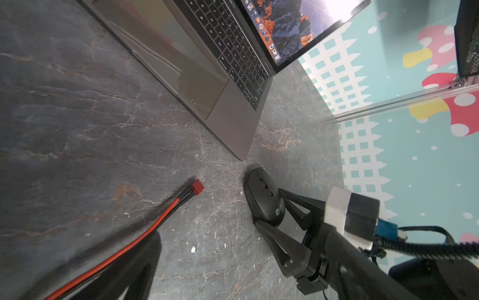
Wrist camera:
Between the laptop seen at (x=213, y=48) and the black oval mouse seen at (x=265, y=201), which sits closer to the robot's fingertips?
black oval mouse

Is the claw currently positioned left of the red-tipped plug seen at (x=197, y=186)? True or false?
False

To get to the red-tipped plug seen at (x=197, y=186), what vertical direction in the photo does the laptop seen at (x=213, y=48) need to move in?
down

